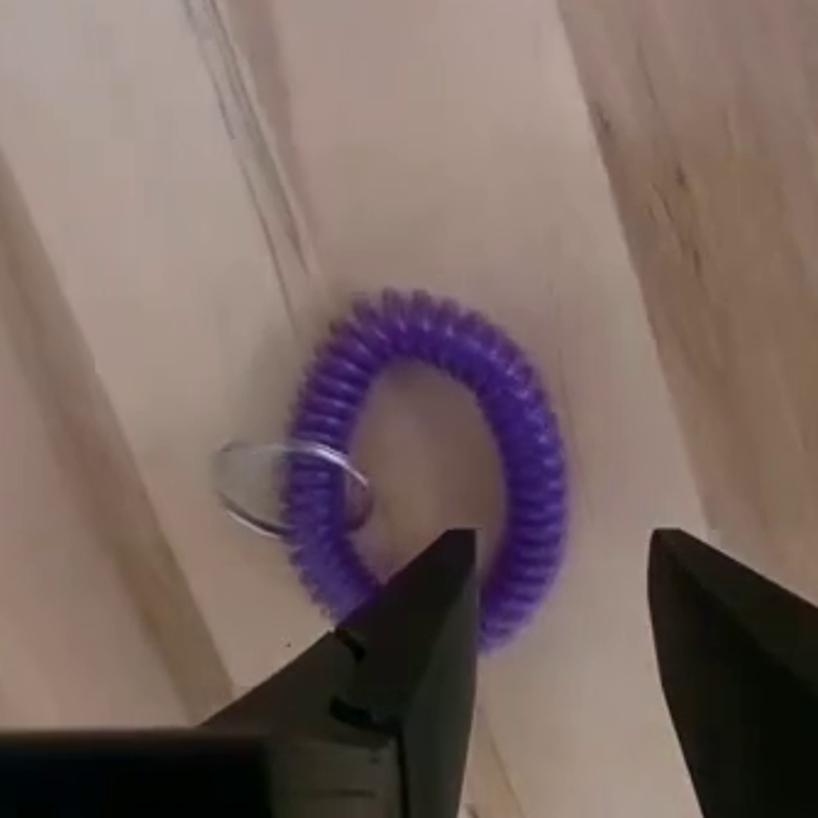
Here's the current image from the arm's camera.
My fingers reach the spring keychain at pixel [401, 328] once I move 25 mm to the left, 28 mm up and 19 mm forward.
